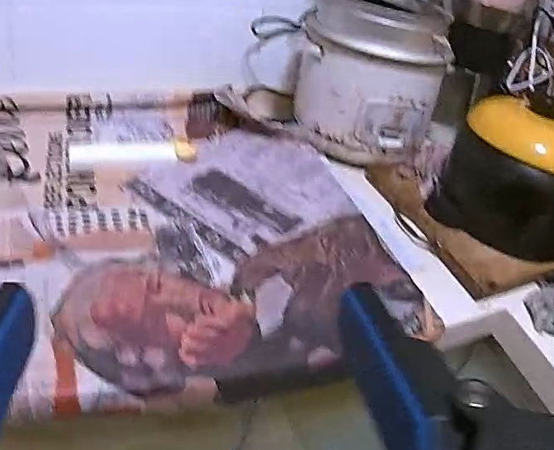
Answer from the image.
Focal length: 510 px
| the spot at (248, 233) distance from viewpoint | 65 cm. |
| depth at the spot at (17, 145) | 71 cm. |
| Euclidean distance the spot at (115, 40) to the spot at (473, 335) | 72 cm. |
| depth reading for the spot at (475, 195) | 68 cm. |
| sensor-to-spot at (115, 40) distance | 80 cm. |
| the spot at (240, 32) range from camera | 88 cm. |
